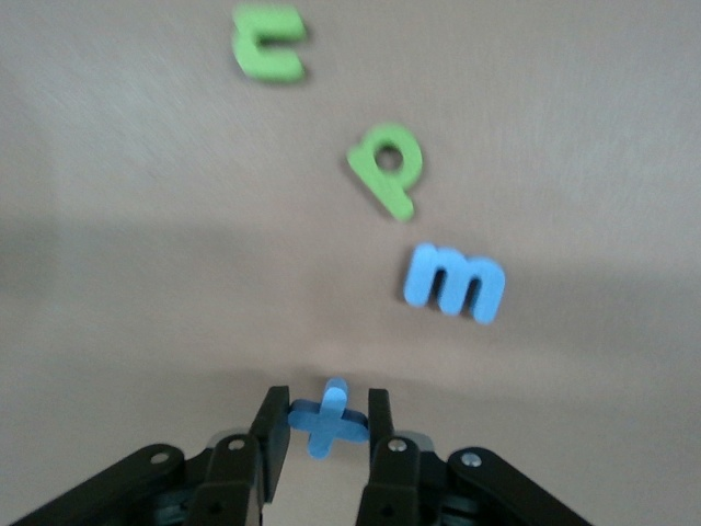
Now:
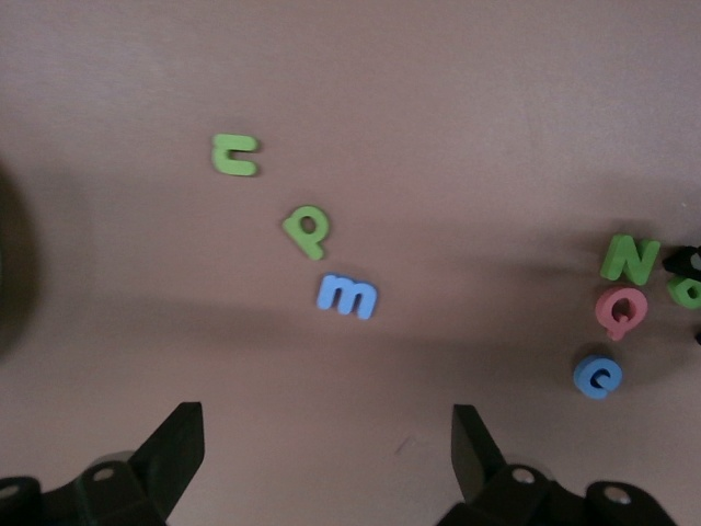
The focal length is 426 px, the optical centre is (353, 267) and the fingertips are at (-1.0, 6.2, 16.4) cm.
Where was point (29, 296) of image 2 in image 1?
out of view
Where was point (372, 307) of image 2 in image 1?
[498, 301]
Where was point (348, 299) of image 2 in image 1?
[457, 288]
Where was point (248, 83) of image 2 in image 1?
out of view
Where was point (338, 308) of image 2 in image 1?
[441, 304]
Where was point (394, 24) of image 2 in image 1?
out of view
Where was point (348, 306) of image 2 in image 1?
[457, 300]
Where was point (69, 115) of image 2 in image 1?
out of view
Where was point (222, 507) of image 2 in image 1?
out of view
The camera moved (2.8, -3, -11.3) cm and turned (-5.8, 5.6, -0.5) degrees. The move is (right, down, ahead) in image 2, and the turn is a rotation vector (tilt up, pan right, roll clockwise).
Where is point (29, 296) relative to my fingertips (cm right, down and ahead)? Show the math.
Match in image 1: out of view, so can't triangulate
Depth ≈ 27.2 cm
Right of the camera ≈ -21.0 cm
Down from the camera ≈ 1.9 cm
From the fingertips = (right, down, depth) - fingertips = (-21.0, 1.9, 27.2) - (-1.0, 6.2, 16.4) = (-20.0, -4.3, 10.8) cm
If I closed now, would that point be between the fingertips? no
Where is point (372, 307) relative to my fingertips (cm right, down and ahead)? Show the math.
Match in image 1: (498, 301)
Lens distortion: small
Corrected for the turn = (498, 301) rotated by (5.8, -5.6, 0.5) degrees = (452, 258)
Disparity in x = 452 - 372 = 80 px
Pixels from centre = 452 - 353 = 99 px
Depth = (focal length · move right - pixels from centre · move ahead) / disparity = (426 · 2.8 - 99 · (-11.3)) / 80 = (1192.8 - (-1118.7)) / 80 = 2311.5 / 80 = 28.9 cm
Right of the camera = (x - centre x) · depth / focal length = (372 - 353) · 28.9 / 426 = 1.3 cm
Down from the camera = (y - centre y) · depth / focal length = (307 - 267) · 28.9 / 426 = 2.7 cm
From the fingertips = (right, down, depth) - fingertips = (1.3, 2.7, 28.9) - (-1.0, 6.2, 16.4) = (2.3, -3.5, 12.5) cm
If I closed now, would that point be between the fingertips? no
